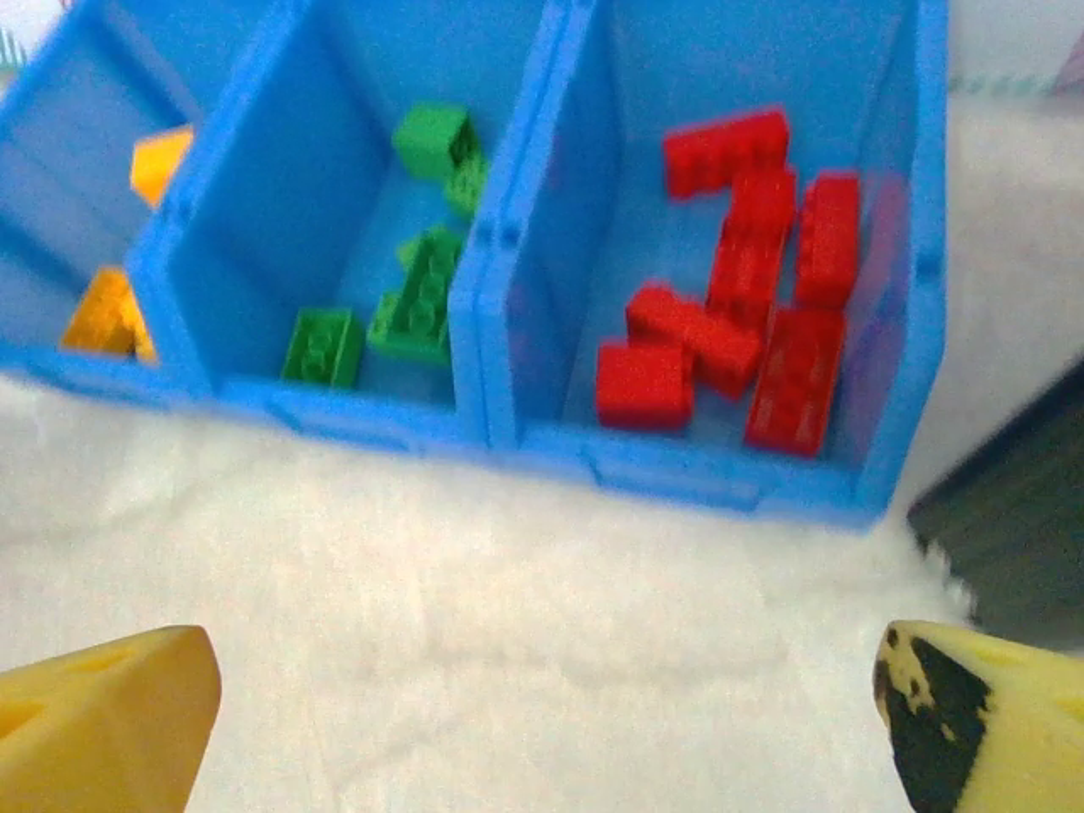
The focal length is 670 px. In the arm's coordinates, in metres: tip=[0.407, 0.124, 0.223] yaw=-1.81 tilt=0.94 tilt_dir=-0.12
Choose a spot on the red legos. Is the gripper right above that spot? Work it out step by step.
Red legos: pixel (746, 288)
Spot straight below the gripper: (624, 717)
Gap right in the image ~ 0.072 m
Gap up in the image ~ 0.184 m
Image right, in the arm's axes = (cos(yaw), sin(yaw)) = (cos(-1.81), sin(-1.81)) = (-0.237, -0.972)
Image up, in the arm's axes = (-sin(yaw), cos(yaw)) = (0.972, -0.237)
Move = gap right * image right + gap up * image up = 0.072 * (-0.237, -0.972) + 0.184 * (0.972, -0.237) = (0.162, -0.114) m
New position = tip + move = (0.407, 0.124) + (0.162, -0.114) = (0.569, 0.010) m
Length of the move = sqrt(0.162**2 + (-0.114)**2) = 0.198 m
Lined up (within 0.02 m)? 0.198 >= 0.02, so no
